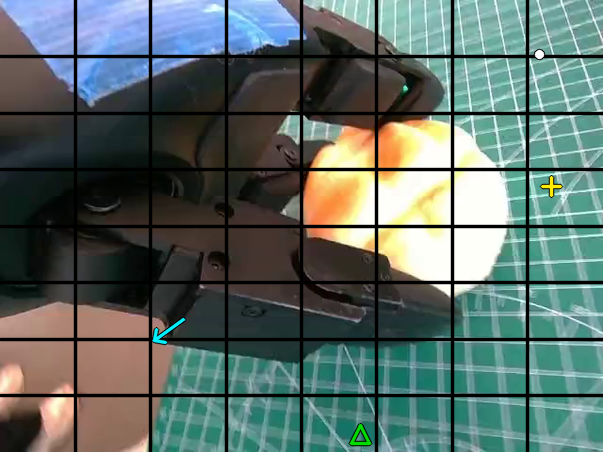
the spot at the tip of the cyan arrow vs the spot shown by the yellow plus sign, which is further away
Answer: The spot at the tip of the cyan arrow sits farther back.
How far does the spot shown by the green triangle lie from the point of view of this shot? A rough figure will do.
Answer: Maybe 5 inches.
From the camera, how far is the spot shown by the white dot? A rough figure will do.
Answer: Around 7 inches.
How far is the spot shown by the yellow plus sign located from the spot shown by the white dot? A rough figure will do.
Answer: I'd say 3 inches.
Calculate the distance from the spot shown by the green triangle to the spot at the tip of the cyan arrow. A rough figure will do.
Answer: Around 5 inches, point to point.
